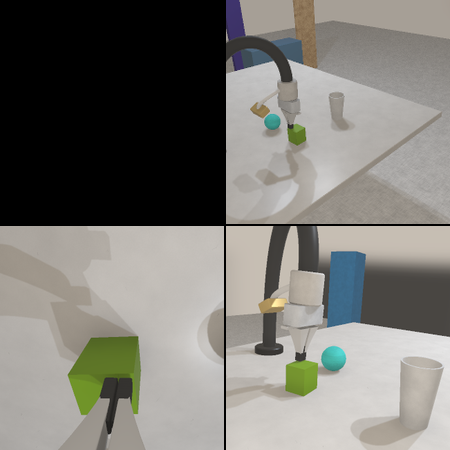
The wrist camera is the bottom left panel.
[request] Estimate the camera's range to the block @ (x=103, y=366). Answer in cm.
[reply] 14.1 cm.
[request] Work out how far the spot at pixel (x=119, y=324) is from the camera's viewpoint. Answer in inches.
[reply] 6.8 in.
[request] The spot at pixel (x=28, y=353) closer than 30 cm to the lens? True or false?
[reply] True.
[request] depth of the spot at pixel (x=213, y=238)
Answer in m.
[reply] 0.118 m.
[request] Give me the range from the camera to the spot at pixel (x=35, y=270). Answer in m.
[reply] 0.165 m.
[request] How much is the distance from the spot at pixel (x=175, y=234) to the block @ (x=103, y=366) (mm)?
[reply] 121 mm.
